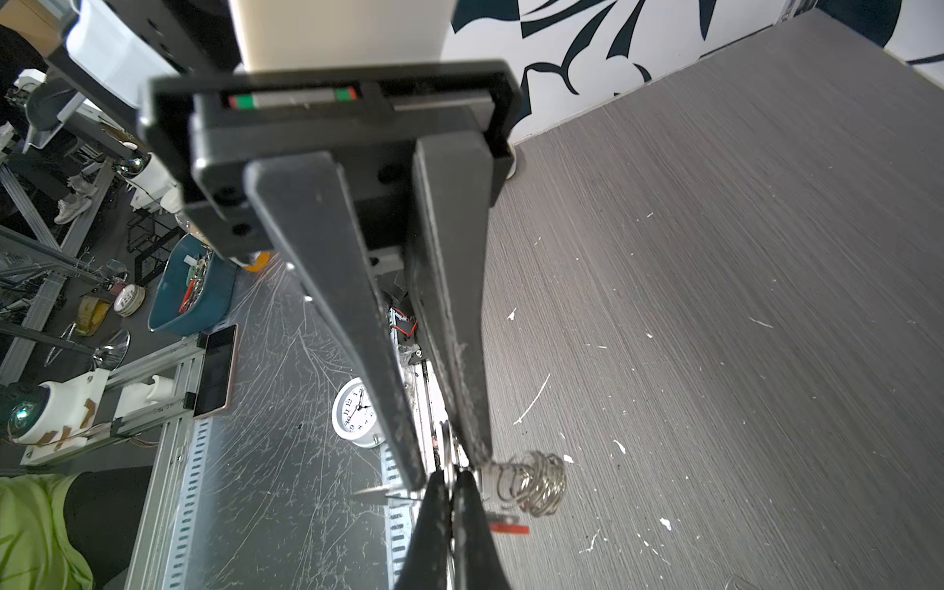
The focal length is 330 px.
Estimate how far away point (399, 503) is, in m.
0.426
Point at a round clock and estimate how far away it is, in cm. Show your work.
Location: (352, 412)
Edge pixels: (342, 386), (364, 447)
Size in the image = √((364 − 342)² + (447 − 386)²) = 65 px
Real size ≈ 8.6 cm
Depth = focal length × real size / size in the image = 330 × 8.6 / 65 = 43.7 cm
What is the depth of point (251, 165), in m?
0.077
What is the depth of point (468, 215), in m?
0.090
